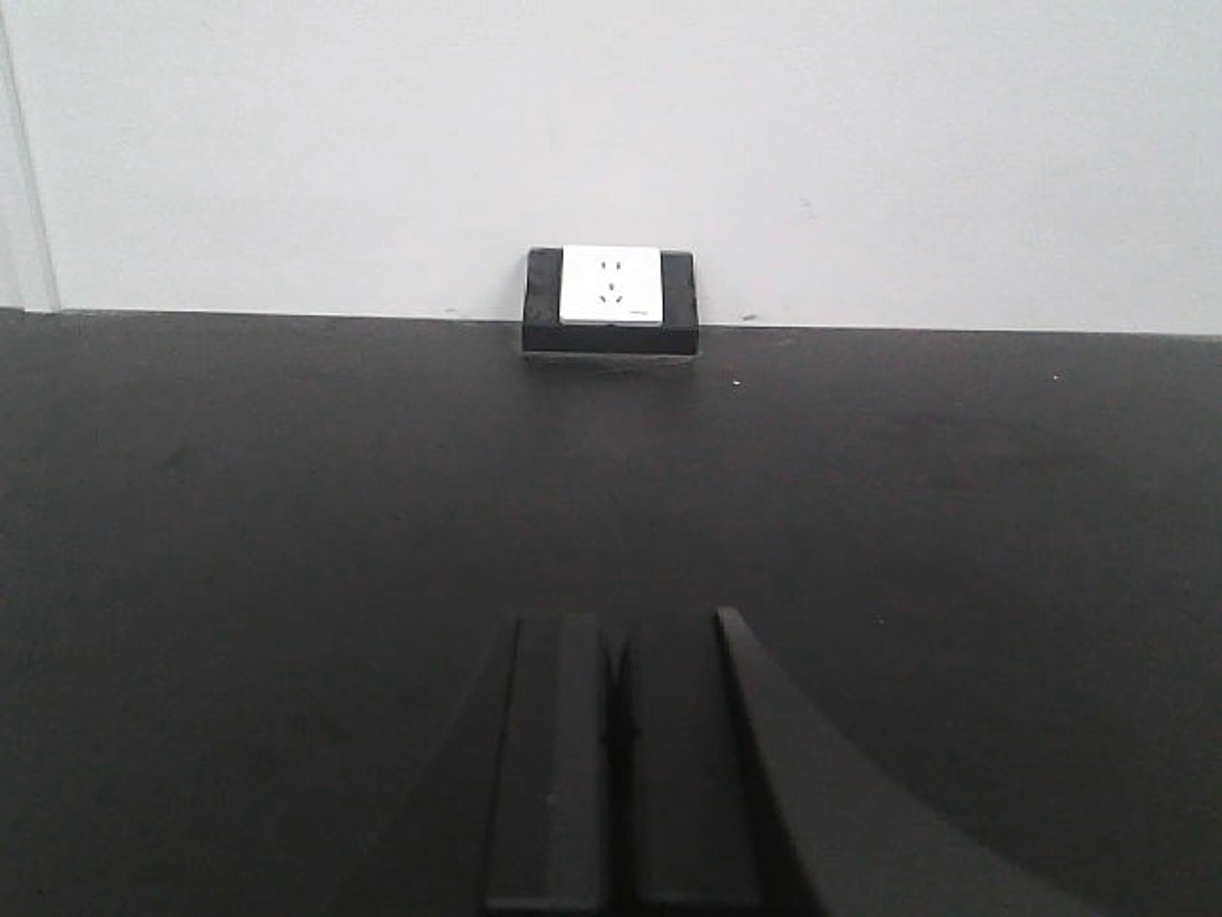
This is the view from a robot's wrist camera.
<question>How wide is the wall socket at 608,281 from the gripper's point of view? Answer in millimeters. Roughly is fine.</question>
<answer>The wall socket at 608,281 is roughly 85 mm across.</answer>
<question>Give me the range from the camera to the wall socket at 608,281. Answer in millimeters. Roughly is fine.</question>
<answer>The depth of the wall socket at 608,281 is 805 mm.</answer>
